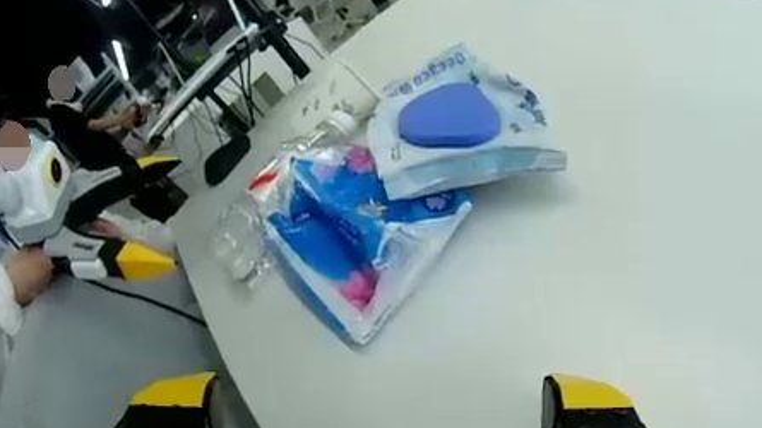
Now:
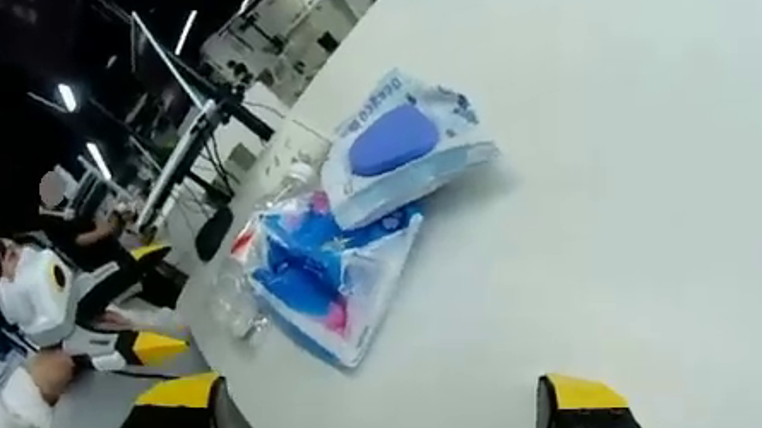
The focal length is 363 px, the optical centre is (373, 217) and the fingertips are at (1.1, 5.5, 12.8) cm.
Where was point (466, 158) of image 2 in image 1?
[535, 161]
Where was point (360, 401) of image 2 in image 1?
[365, 380]
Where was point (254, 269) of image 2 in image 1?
[271, 212]
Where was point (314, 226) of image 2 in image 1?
[348, 183]
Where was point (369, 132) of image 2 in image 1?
[422, 100]
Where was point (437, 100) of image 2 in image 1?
[504, 89]
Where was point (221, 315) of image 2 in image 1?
[223, 251]
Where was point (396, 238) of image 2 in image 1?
[444, 222]
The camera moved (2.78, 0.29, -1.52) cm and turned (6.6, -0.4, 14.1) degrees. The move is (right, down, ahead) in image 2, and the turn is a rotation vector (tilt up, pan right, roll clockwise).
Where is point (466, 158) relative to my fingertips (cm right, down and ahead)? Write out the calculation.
Same point in image 1: (535, 161)
Lens distortion: too large to triangulate
Depth ≈ 19.9 cm
Right of the camera ≈ 5.3 cm
Down from the camera ≈ -3.3 cm
From the fingertips = (right, down, depth) − fingertips = (5.3, -3.3, 19.9) − (1.1, 5.5, 12.8) = (4.2, -8.8, 7.1) cm
Would the fingertips close on that exact spot? no
